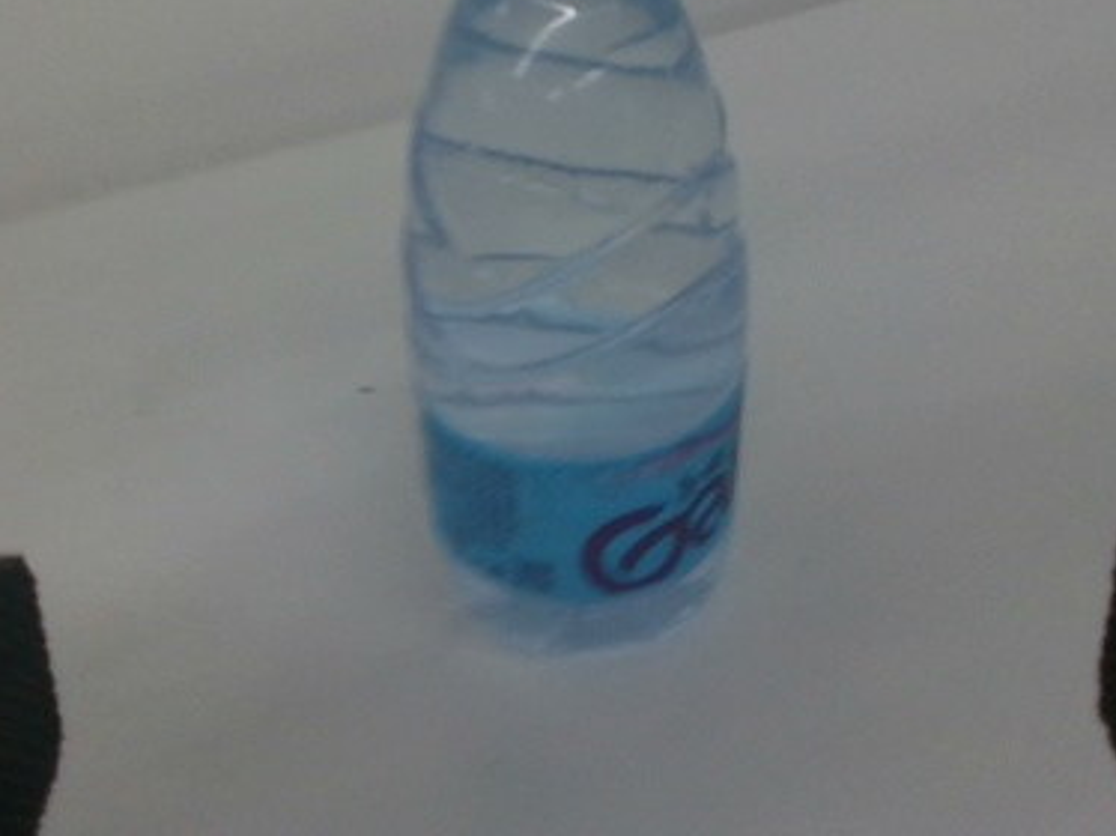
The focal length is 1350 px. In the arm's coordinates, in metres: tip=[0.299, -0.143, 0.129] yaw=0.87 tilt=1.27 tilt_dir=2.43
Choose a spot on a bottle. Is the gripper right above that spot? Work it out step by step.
Bottle: pixel (580, 270)
Spot straight below the gripper: below the picture
Error right in the picture ≈ 0.007 m
Error up in the picture ≈ 0.100 m
Picture right, in the arm's axes = (cos(yaw), sin(yaw)) = (cos(0.87), sin(0.87)) = (0.645, 0.764)
Picture up, in the arm's axes = (-sin(yaw), cos(yaw)) = (-0.764, 0.645)
Move = error right × picture right + error up × picture up = 0.007 × (0.645, 0.764) + 0.100 × (-0.764, 0.645) = (-0.072, 0.070) m
Target = tip + move = (0.299, -0.143) + (-0.072, 0.070) = (0.227, -0.073) m
Length of the move = √((-0.072)² + 0.070²) = 0.100 m
Lined up (within 0.02 m)? 0.100 ≥ 0.02, so no
